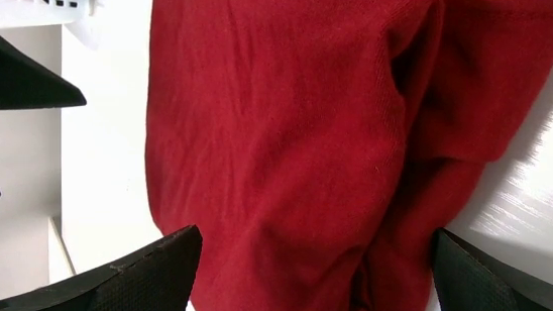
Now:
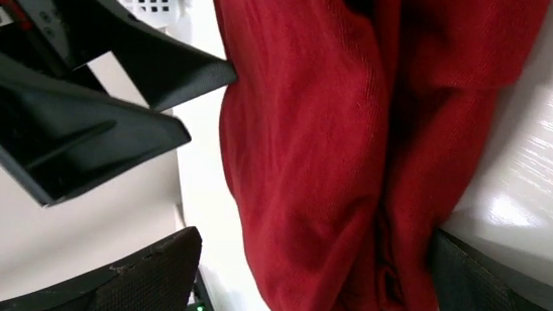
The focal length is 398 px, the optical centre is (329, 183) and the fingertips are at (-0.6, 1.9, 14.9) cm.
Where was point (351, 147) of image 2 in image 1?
[357, 203]
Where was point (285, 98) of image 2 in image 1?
[269, 142]
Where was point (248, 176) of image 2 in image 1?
[195, 209]
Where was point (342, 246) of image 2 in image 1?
[330, 292]
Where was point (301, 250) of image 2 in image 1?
[282, 295]
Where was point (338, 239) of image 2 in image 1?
[325, 286]
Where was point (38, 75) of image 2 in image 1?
out of view
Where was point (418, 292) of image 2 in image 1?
out of view
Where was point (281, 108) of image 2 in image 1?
[260, 151]
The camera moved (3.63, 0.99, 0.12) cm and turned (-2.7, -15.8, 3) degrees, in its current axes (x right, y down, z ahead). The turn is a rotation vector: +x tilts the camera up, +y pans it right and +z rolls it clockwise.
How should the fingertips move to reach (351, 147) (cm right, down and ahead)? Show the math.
Match in image 1: (357, 203)
Lens distortion: small
Corrected for the turn = (357, 203) rotated by (2.7, 15.8, -3) degrees = (473, 180)
Shift in x = 473 - 351 = 122 px
Pixels from centre = 473 - 329 = 144 px
Depth = (focal length × move right - pixels from centre × move ahead) / shift = (398 × 3.63 - 144 × 0.12) / 122 = (1444.74 - 17.28) / 122 = 1427.46 / 122 = 11.7 cm
Right of the camera = (x - centre x) × depth / focal length = (351 - 329) × 11.7 / 398 = 0.6 cm
Down from the camera = (y - centre y) × depth / focal length = (147 - 183) × 11.7 / 398 = -1.1 cm
From the fingertips = (right, down, depth) - fingertips = (0.6, -1.1, 11.7) - (-0.6, 1.9, 14.9) = (1.2, -3.0, -3.2) cm
If I closed now, would that point be between the fingertips? no
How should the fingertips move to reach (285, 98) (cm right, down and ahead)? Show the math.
Match in image 1: (269, 142)
Lens distortion: small
Corrected for the turn = (269, 142) rotated by (2.7, 15.8, -3) degrees = (377, 123)
Shift in x = 377 - 285 = 92 px
Pixels from centre = 377 - 329 = 48 px
Depth = (focal length × move right - pixels from centre × move ahead) / shift = (398 × 3.63 - 48 × 0.12) / 92 = (1444.74 - 5.76) / 92 = 1438.98 / 92 = 15.6 cm
Right of the camera = (x - centre x) × depth / focal length = (285 - 329) × 15.6 / 398 = -1.7 cm
Down from the camera = (y - centre y) × depth / focal length = (98 - 183) × 15.6 / 398 = -3.3 cm
From the fingertips = (right, down, depth) - fingertips = (-1.7, -3.3, 15.6) - (-0.6, 1.9, 14.9) = (-1.1, -5.2, 0.7) cm
If I closed now, would that point be between the fingertips? no
